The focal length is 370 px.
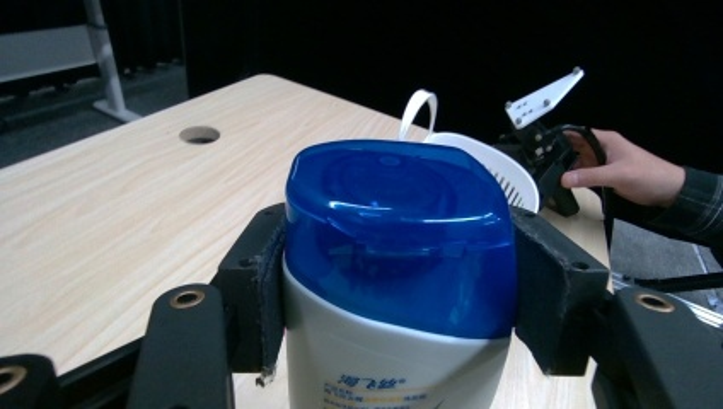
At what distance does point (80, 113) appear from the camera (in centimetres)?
169.3

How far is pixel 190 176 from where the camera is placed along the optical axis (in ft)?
1.344

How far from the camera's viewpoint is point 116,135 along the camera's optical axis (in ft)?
1.464

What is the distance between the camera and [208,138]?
478 mm

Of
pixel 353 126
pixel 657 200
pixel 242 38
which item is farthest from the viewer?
pixel 242 38

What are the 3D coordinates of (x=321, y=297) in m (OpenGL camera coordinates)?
(-0.008, -0.019, -0.075)

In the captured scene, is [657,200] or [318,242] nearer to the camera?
[318,242]

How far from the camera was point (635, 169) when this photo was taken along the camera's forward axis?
0.396m

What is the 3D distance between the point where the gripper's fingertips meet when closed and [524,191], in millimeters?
280

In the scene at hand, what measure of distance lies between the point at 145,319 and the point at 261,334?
25.0cm

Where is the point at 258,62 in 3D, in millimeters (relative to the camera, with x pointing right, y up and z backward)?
(-439, 605, -1565)

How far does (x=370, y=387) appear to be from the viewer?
0.254 feet

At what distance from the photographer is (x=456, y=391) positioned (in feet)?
0.263

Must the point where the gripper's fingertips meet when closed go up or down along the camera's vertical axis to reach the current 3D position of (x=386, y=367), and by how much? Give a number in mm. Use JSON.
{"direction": "down", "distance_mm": 26}

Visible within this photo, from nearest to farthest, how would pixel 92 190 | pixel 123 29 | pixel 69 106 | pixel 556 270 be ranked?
pixel 556 270, pixel 92 190, pixel 69 106, pixel 123 29

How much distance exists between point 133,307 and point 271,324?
0.845ft

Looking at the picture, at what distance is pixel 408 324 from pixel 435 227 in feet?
0.066

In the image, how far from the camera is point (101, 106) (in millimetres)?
1719

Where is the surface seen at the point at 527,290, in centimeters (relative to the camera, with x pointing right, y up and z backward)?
(3.8, -1.9, -8.4)

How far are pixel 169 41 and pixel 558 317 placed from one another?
2563 millimetres

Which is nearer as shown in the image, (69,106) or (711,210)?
(711,210)

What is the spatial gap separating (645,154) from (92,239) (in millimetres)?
561

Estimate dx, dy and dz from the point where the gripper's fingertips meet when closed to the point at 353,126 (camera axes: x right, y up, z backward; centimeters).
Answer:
(-2.2, 12.7, -45.6)

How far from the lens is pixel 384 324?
7.3 centimetres

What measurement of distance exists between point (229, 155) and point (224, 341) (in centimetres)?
42.9

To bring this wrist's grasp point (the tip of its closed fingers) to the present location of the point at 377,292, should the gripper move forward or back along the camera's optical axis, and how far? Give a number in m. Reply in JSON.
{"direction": "back", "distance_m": 0.041}

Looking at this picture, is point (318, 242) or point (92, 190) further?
point (92, 190)
